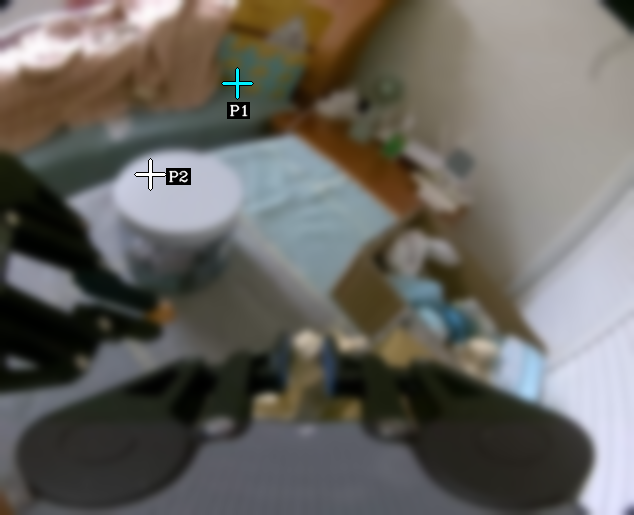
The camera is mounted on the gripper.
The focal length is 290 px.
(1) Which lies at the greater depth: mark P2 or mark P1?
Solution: The farther one is mark P1.
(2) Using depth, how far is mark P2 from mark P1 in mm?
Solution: That's roughly 651 mm.
